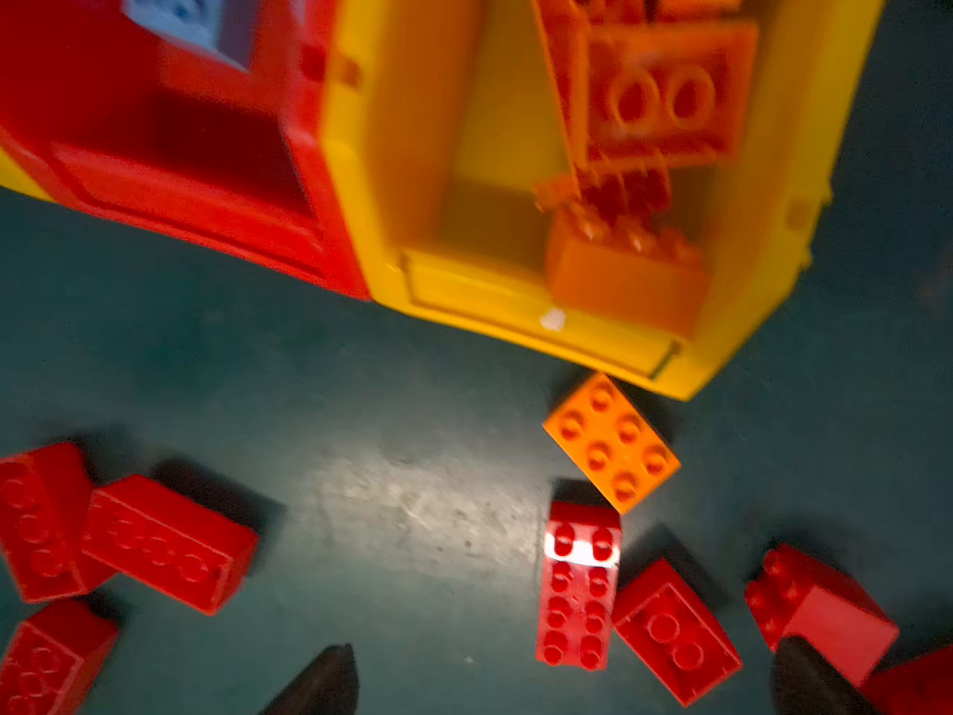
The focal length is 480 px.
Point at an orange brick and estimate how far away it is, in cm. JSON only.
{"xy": [608, 438], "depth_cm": 19.5}
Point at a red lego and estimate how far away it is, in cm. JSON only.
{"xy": [65, 637], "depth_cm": 23.0}
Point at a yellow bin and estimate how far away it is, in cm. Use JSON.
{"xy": [412, 61], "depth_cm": 13.6}
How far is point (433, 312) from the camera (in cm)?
17.3
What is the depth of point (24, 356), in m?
0.223
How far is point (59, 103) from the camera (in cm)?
15.4
